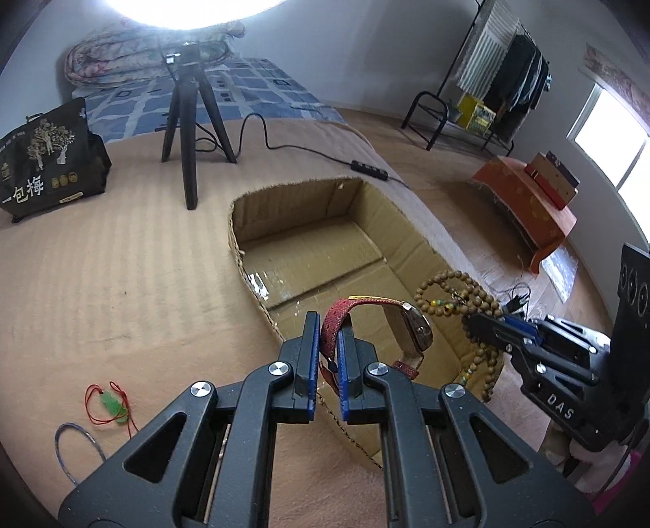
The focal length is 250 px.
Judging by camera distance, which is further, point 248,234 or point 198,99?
point 198,99

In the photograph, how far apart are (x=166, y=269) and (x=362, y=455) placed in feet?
0.772

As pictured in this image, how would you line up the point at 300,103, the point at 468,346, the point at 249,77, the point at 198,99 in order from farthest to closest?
the point at 249,77 > the point at 300,103 > the point at 198,99 > the point at 468,346

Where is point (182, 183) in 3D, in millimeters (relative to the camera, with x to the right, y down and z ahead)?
(-199, -101, 295)

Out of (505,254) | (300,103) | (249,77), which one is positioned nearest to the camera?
(300,103)

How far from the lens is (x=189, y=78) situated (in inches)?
7.74

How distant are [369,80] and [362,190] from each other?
174.6cm

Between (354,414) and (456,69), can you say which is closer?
(354,414)

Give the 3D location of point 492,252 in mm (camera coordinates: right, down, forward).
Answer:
(802, -17, 1015)

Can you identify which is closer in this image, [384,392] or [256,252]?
[384,392]

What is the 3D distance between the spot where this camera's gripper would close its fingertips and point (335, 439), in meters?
0.121

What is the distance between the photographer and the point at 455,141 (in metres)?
2.073

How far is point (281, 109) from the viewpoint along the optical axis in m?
0.554

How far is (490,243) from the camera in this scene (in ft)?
3.489

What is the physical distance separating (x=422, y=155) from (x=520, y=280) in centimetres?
99.5

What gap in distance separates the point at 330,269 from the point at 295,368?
0.185 meters

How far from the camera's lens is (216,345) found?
0.188 metres

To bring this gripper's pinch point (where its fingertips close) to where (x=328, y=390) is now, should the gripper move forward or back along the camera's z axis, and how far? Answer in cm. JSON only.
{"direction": "forward", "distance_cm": 5.7}

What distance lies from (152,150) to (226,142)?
0.150 m

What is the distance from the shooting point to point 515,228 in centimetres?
129.8

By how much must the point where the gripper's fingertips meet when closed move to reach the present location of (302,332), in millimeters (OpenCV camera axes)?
(-21, 32, 83)

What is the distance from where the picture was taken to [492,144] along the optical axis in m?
2.360

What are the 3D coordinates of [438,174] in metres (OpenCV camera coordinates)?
(0.683, -0.493, 1.350)

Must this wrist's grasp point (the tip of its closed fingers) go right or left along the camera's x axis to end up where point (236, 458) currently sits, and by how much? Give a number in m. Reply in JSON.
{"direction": "left", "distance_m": 0.020}

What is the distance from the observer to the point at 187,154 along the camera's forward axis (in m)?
0.245

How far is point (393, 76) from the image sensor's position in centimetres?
152.3

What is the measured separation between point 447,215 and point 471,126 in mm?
1238
